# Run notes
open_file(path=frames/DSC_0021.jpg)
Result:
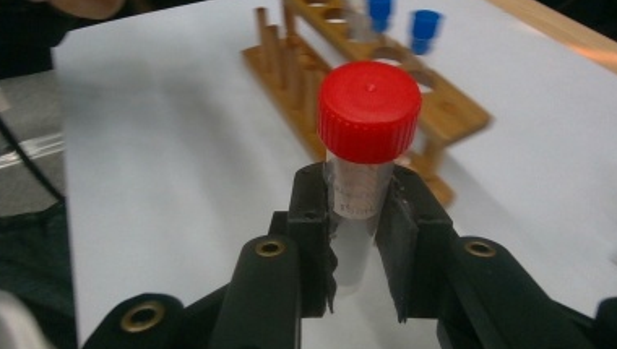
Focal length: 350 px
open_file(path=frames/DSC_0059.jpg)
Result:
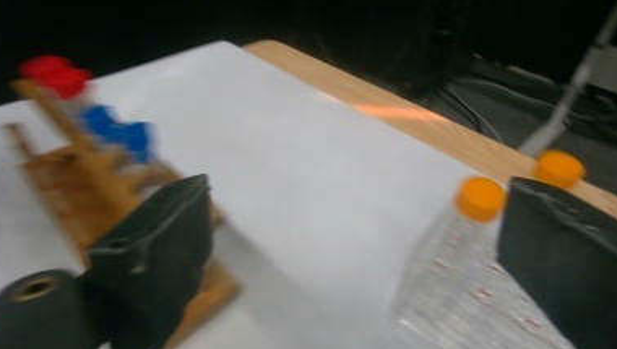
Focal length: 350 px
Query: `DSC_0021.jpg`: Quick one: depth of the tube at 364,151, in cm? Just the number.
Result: 6.2
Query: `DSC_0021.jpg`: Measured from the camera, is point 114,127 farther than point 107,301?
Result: Yes
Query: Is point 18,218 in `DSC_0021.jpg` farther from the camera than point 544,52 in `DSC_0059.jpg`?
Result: No
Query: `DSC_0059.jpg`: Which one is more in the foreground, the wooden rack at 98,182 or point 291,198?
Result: wooden rack at 98,182
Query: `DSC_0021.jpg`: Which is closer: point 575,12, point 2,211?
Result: point 2,211
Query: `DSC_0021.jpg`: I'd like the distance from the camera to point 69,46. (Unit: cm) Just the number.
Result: 40.4
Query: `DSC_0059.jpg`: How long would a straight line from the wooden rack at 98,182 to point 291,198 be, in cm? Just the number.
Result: 15.4
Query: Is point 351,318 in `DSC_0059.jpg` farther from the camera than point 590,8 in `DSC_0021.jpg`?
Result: No
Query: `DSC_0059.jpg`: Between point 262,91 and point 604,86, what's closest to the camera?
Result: point 262,91
